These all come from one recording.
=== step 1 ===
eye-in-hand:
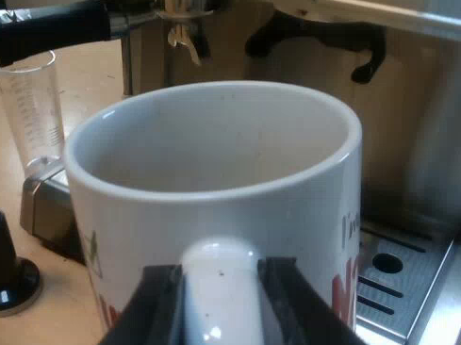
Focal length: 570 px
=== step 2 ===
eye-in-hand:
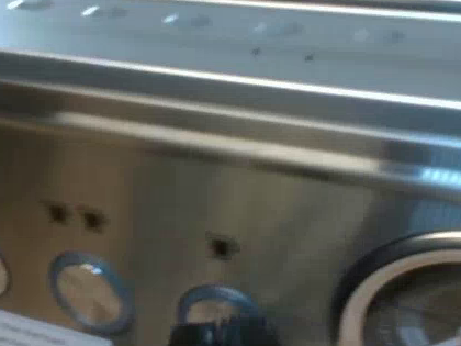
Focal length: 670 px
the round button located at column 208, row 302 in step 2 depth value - 13 cm
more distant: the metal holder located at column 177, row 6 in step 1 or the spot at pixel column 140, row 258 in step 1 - the metal holder located at column 177, row 6 in step 1
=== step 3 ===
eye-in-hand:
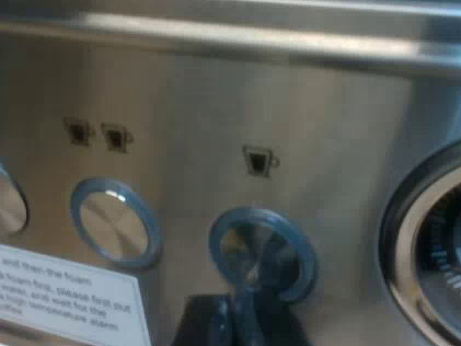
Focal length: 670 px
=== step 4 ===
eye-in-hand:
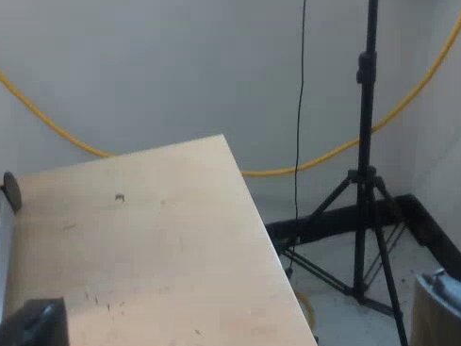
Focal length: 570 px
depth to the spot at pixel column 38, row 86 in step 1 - 48 cm
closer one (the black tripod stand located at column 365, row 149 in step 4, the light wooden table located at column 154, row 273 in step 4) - the light wooden table
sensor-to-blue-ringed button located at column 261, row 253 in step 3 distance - 12 cm
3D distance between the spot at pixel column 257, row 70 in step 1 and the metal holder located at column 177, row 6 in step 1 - 7 cm
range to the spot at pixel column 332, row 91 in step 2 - 10 cm
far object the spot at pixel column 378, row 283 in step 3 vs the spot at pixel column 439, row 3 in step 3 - the spot at pixel column 378, row 283 in step 3
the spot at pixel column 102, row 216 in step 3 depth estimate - 13 cm
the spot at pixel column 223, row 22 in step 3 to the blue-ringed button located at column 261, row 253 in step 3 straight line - 4 cm
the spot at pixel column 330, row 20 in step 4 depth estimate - 125 cm
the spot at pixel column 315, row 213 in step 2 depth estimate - 11 cm
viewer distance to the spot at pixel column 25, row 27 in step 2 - 13 cm
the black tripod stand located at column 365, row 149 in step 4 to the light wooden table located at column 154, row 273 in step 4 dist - 71 cm
